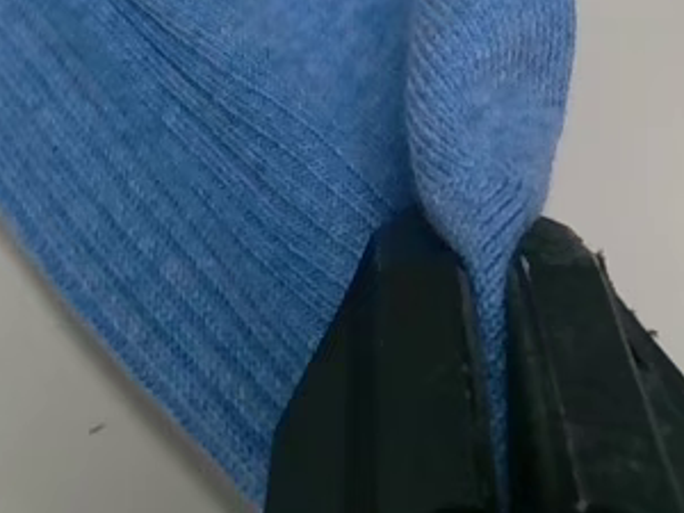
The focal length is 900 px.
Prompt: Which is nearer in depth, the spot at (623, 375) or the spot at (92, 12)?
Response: spot at (623, 375)

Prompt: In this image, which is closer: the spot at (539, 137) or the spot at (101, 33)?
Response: spot at (539, 137)

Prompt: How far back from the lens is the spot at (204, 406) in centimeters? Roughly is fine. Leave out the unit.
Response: 10

